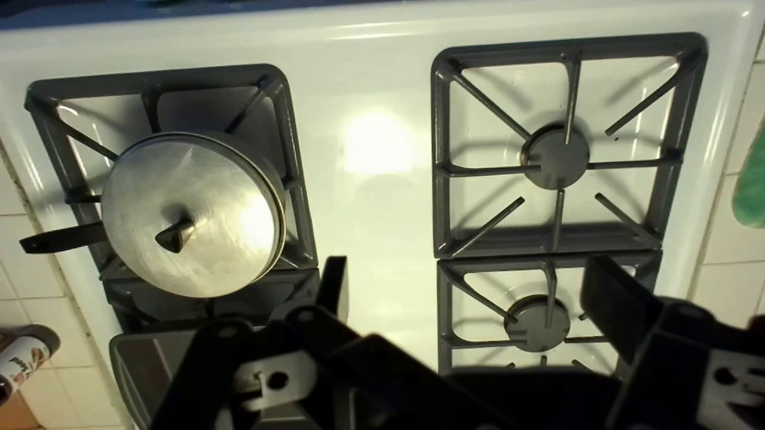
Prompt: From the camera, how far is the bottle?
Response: 0.519 meters

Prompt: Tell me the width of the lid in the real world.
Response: 0.159 meters

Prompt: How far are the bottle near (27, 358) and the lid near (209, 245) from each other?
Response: 0.324 meters

